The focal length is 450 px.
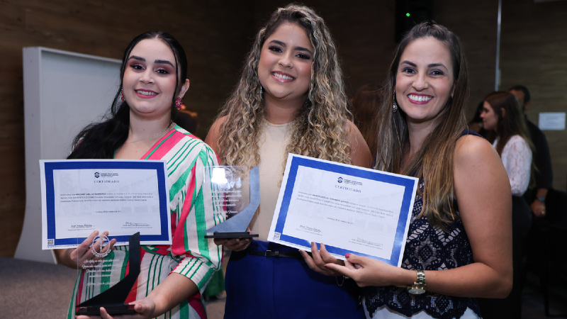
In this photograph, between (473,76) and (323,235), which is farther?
(473,76)

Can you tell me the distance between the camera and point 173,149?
1412 millimetres

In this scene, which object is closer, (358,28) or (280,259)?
(280,259)

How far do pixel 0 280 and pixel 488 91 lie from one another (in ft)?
21.0

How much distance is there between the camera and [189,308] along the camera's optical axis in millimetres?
1375

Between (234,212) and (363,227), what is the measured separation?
0.38 m

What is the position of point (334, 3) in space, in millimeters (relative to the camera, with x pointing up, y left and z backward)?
(2701, -892, -7840)

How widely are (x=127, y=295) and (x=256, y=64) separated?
0.97 m

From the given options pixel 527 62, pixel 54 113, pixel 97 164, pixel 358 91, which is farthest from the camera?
pixel 527 62

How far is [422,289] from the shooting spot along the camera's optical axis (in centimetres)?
126

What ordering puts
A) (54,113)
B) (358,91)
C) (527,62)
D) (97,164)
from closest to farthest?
(97,164), (358,91), (54,113), (527,62)

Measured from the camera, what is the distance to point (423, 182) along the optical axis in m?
1.36

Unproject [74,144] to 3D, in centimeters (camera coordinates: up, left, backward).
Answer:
(5, 73, -159)

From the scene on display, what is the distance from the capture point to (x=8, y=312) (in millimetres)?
3354

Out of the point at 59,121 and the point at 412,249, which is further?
the point at 59,121

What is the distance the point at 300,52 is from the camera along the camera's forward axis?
164cm

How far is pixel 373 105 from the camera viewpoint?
3.04 m

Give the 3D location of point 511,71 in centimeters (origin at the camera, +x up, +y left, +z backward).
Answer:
(125, -324, -643)

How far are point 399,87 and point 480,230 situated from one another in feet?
1.65

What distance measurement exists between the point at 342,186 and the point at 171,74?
0.65 meters

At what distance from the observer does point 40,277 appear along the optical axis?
4.14m

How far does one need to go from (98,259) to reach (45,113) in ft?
12.3

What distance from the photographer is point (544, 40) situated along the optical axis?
20.4 feet
